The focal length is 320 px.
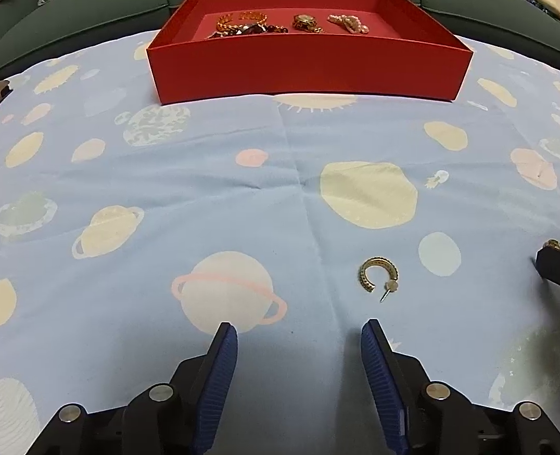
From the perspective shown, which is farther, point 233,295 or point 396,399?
point 233,295

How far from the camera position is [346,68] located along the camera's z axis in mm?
210

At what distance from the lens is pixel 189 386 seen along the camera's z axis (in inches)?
3.19

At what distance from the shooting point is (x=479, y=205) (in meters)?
0.166

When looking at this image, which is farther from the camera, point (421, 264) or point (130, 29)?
point (130, 29)

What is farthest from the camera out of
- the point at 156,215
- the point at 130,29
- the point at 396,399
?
the point at 130,29

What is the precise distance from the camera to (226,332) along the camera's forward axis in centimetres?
11.1

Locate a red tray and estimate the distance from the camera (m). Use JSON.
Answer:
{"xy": [309, 68], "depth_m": 0.209}

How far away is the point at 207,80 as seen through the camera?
0.213m

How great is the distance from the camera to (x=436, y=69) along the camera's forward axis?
0.205m

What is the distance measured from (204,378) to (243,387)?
0.037m

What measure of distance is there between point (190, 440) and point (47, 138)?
27.2cm

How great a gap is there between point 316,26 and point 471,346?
0.335 m

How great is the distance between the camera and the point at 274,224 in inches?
6.29

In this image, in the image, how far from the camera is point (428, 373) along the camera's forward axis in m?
0.115

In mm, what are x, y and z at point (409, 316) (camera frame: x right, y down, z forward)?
(57, 39, 130)

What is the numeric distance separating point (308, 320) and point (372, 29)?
13.73 inches

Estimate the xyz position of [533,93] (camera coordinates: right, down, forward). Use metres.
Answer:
(0.291, -0.165, 0.266)
